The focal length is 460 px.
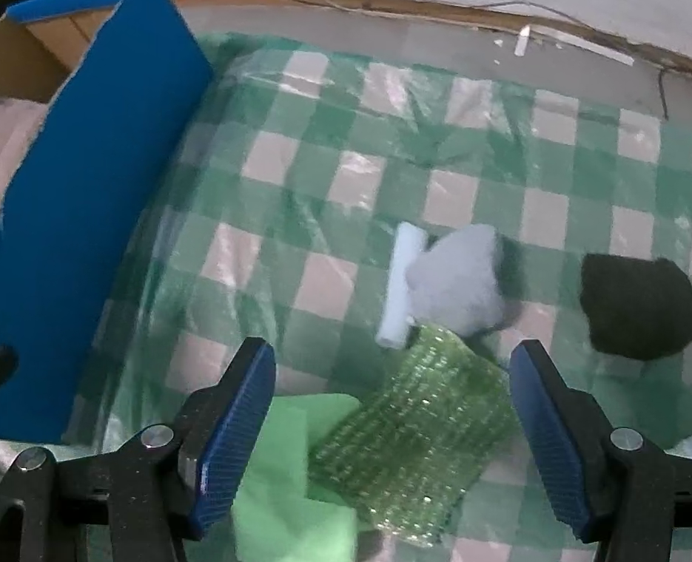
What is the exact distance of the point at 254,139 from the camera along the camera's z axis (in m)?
0.290

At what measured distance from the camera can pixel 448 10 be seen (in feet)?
2.470

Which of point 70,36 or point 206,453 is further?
point 70,36

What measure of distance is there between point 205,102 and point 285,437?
24.1 centimetres

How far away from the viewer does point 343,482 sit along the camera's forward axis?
0.733 ft

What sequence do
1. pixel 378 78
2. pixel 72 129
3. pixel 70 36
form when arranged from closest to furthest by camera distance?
pixel 72 129, pixel 378 78, pixel 70 36

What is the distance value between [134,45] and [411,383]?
0.857 feet

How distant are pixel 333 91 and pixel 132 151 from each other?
14.3cm

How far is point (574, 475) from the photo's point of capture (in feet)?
0.228

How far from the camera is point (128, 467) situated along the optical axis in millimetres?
72

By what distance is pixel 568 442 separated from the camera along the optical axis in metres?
0.075

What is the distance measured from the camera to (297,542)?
7.92 inches

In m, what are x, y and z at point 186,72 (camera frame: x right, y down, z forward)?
(-0.121, -0.149, 0.297)

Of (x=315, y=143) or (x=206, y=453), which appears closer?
(x=206, y=453)

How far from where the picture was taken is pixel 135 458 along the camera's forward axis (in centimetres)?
7.4

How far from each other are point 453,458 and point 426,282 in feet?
0.307

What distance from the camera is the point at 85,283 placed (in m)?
0.262

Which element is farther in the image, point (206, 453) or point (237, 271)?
point (237, 271)

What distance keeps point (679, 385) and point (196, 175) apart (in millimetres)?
332

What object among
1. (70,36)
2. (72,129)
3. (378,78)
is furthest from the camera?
(70,36)

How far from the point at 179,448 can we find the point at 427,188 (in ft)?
0.744

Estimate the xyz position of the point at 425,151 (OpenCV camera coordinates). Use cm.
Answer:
(5.0, -8.1, 27.5)

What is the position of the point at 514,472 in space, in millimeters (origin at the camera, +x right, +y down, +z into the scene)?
(88, 106, 220)
